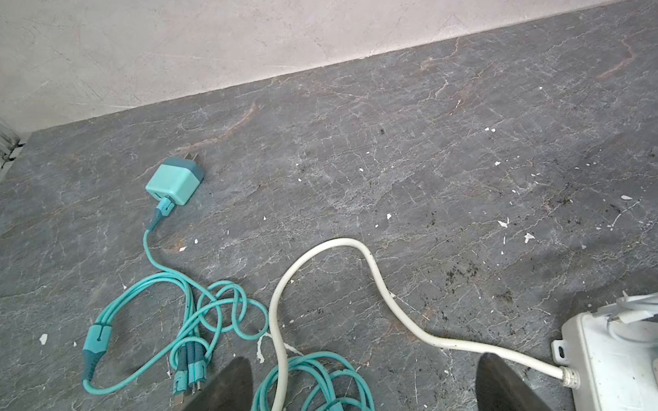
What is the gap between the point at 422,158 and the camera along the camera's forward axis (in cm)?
34.2

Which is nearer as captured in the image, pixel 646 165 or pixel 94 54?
pixel 646 165

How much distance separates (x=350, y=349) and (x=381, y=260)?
3.12 inches

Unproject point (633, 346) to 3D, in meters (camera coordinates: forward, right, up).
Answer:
(0.179, 0.207, -0.090)

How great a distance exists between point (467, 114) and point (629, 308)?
0.281 meters

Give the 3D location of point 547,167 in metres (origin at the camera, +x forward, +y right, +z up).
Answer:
(0.301, 0.240, 0.039)

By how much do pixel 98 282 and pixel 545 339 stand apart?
0.416 metres

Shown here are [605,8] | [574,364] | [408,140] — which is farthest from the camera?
[605,8]

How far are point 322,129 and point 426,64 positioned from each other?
0.196m

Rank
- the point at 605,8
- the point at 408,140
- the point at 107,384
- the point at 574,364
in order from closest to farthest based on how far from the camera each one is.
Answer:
the point at 574,364
the point at 107,384
the point at 408,140
the point at 605,8

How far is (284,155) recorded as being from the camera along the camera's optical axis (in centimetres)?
38.7

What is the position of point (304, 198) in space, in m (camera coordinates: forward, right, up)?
(0.341, -0.025, 0.008)

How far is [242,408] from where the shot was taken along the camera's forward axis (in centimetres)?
9.2

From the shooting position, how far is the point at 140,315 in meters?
0.300

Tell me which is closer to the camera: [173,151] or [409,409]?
[409,409]

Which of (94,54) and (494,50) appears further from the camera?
(94,54)

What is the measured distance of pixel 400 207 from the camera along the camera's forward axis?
310 mm

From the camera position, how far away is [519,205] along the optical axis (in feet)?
0.927

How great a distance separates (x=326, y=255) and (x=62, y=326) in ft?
0.827

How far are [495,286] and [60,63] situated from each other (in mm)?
629

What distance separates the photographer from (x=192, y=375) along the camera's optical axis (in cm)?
24.7

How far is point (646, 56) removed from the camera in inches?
14.75

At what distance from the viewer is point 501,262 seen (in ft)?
0.835
